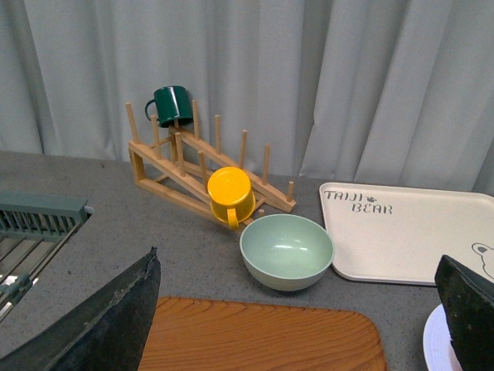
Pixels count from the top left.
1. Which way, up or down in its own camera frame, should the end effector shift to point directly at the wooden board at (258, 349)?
down
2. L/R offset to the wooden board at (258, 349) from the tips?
left 1.8 centimetres
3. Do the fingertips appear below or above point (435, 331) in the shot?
above
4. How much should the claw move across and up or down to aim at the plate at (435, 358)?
right 18.3 centimetres, down 26.9 centimetres
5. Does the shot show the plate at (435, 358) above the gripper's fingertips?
no
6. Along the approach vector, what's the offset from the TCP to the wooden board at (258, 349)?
~17.0 centimetres
